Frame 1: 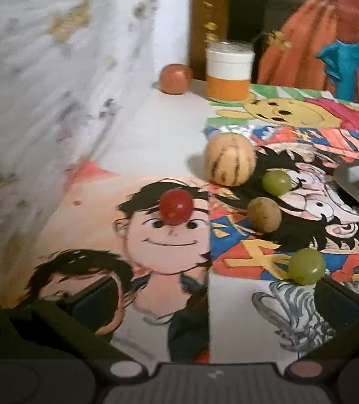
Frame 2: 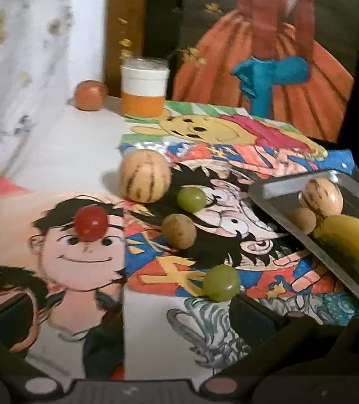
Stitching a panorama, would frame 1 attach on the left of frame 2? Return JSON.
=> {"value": "yes"}
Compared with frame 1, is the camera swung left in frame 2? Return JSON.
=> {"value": "no"}
